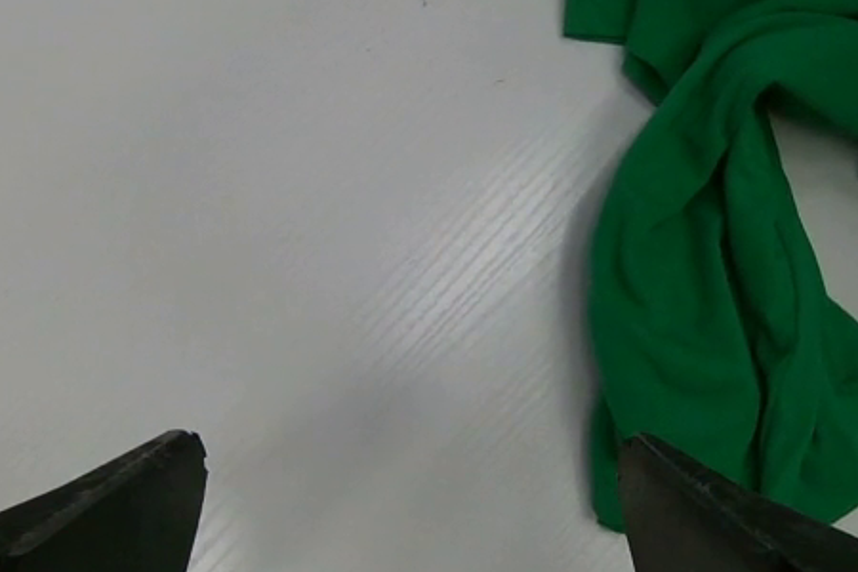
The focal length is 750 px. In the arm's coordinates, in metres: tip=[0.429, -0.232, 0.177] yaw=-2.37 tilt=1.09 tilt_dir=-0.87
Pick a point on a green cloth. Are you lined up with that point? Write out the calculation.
Green cloth: at (818, 8)
Where the gripper would land if lowered straight down: (375, 475)
Offset right in the image ≈ 0.192 m
Offset up in the image ≈ 0.200 m
Image right, in the arm's axes = (cos(yaw), sin(yaw)) = (cos(-2.37), sin(-2.37)) = (-0.717, -0.697)
Image up, in the arm's axes = (-sin(yaw), cos(yaw)) = (0.697, -0.717)
Move = offset right × image right + offset up × image up = 0.192 × (-0.717, -0.697) + 0.200 × (0.697, -0.717) = (0.002, -0.277) m
Goal = tip + move = (0.429, -0.232) + (0.002, -0.277) = (0.431, -0.509) m
Length of the move = √(0.002² + (-0.277)²) = 0.277 m
Lined up (within 0.02 m)? 0.277 ≥ 0.02, so no
